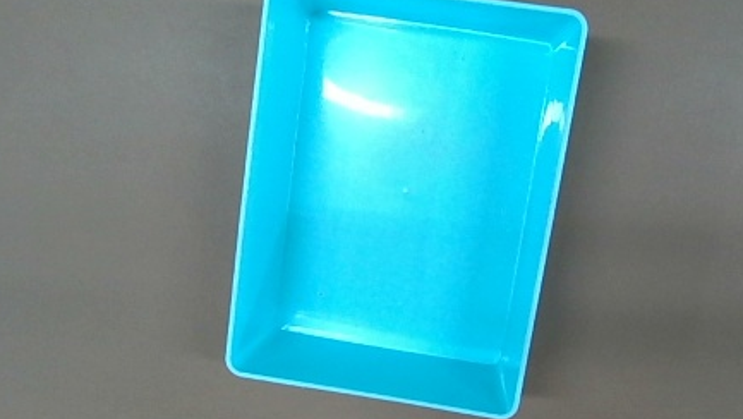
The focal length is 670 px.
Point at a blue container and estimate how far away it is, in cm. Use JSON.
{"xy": [404, 193], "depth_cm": 61.1}
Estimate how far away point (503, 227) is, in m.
0.612
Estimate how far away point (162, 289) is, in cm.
63.6
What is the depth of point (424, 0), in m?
0.501
